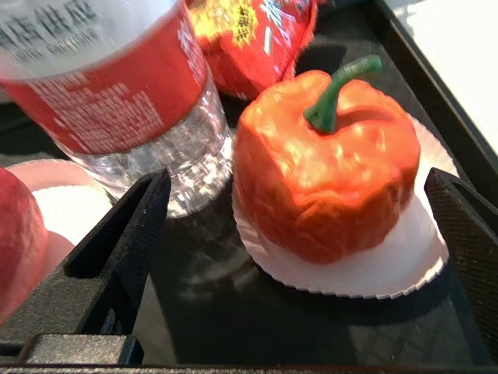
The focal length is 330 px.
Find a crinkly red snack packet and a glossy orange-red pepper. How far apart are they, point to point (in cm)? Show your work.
Crinkly red snack packet: at (253, 32), depth ~ 17.1 cm
Glossy orange-red pepper: at (324, 183), depth ~ 11.1 cm
Offset across the image ~ 8.3 cm
Depth offset = 17.1 - 11.1 = 6.0 cm
Straight-line distance = sqrt(offset across the image**2 + depth offset**2) = sqrt(8.3**2 + 6.0**2) = 10.2 cm
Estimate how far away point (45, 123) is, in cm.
10.8
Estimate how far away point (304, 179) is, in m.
0.113
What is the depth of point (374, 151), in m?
0.114
